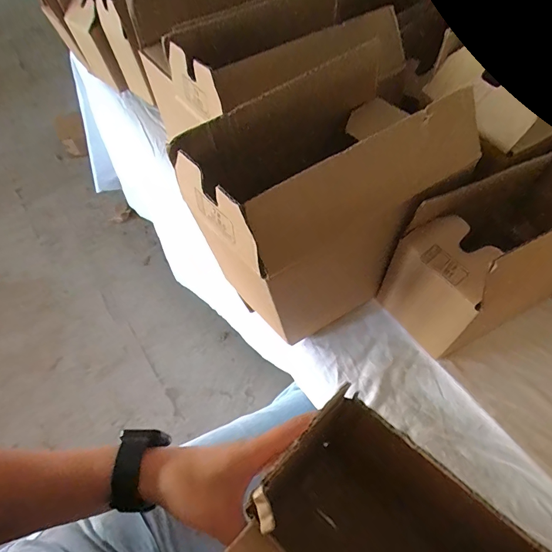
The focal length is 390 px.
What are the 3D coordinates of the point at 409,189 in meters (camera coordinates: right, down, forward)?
(0.118, -0.077, 0.342)

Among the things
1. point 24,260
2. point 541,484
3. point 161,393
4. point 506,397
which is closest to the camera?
point 541,484

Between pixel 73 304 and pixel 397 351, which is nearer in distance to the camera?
pixel 397 351

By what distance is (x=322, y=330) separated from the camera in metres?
0.46

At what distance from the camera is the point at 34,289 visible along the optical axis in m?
1.15

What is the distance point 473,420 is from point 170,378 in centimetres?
86.1

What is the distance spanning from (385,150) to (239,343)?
88.9 cm

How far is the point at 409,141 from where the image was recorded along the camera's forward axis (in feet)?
1.05

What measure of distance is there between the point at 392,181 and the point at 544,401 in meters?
0.29

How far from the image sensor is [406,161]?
328mm

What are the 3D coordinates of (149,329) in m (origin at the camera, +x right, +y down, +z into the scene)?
(-0.394, 0.166, 1.201)

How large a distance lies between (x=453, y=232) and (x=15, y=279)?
1.25 m

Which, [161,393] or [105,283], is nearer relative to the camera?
[161,393]

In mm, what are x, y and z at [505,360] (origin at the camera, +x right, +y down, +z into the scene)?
(254, 93, 425)

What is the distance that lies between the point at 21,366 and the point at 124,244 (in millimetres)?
504

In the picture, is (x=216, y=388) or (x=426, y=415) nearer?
(x=426, y=415)

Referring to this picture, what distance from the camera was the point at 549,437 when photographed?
379mm

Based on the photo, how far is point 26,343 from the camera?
113.4 centimetres

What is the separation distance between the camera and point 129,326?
1.20 m

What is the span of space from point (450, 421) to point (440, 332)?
0.10 meters

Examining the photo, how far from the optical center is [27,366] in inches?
44.19

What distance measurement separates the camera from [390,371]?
0.42m

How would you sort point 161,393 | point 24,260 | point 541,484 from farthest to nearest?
point 24,260 → point 161,393 → point 541,484
